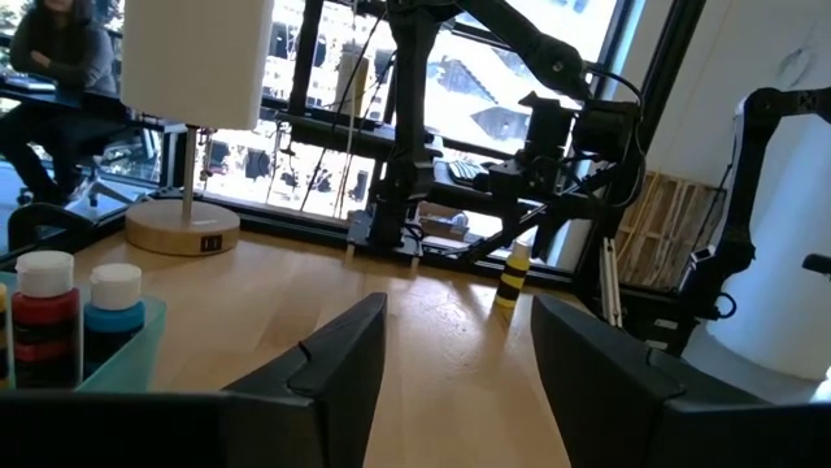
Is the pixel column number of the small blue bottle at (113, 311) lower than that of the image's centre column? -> yes
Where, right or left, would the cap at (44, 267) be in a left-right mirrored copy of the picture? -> right
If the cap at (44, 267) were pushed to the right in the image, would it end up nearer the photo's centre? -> yes
